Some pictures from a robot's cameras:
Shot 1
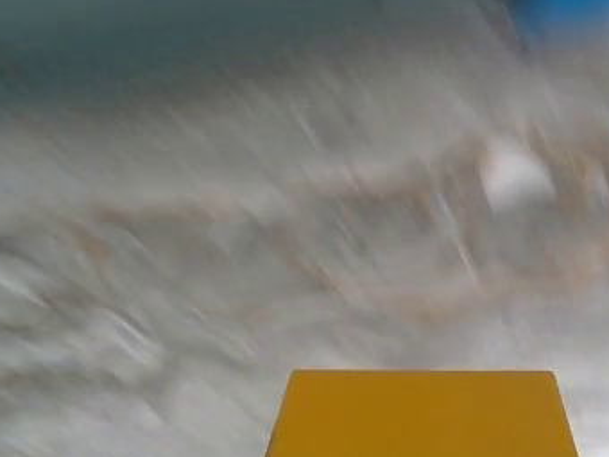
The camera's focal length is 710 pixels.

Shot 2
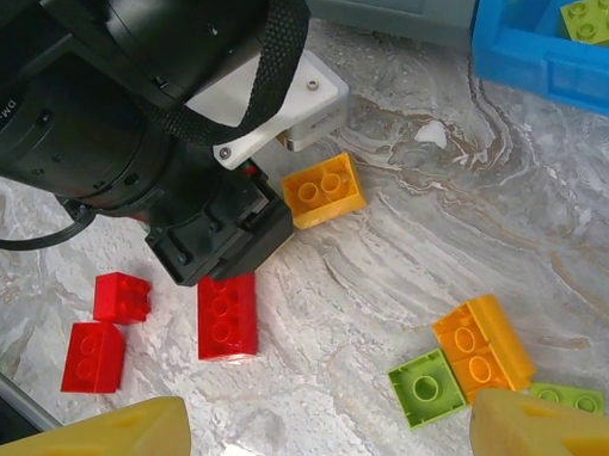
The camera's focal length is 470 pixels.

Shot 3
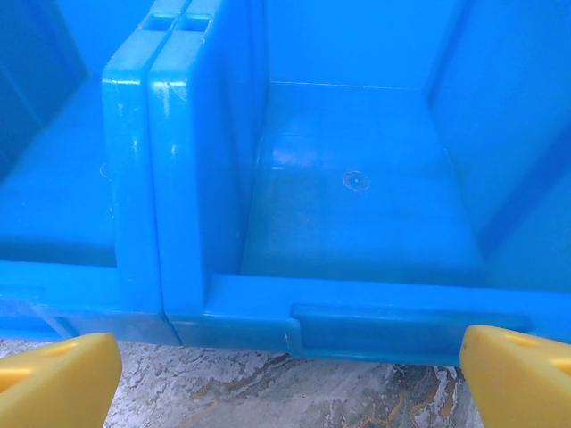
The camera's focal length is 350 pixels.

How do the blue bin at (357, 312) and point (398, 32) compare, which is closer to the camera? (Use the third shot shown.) The blue bin at (357, 312)
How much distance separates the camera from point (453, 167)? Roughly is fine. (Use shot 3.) 0.23 meters
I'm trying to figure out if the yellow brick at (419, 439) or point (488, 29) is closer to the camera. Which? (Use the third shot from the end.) The yellow brick at (419, 439)
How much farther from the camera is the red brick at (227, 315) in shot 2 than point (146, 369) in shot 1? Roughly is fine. 0.06 meters
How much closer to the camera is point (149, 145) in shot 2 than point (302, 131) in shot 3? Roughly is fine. 0.07 meters
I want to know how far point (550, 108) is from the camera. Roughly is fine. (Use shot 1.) 0.21 meters
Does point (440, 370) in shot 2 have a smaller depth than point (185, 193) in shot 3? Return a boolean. False
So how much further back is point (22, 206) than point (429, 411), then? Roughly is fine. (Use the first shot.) 0.16 meters
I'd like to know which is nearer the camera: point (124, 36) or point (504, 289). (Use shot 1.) Point (124, 36)
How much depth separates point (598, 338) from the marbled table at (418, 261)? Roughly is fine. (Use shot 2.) 0.05 meters
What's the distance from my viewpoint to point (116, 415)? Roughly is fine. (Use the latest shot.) 0.14 meters
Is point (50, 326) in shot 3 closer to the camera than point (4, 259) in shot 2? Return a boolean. True
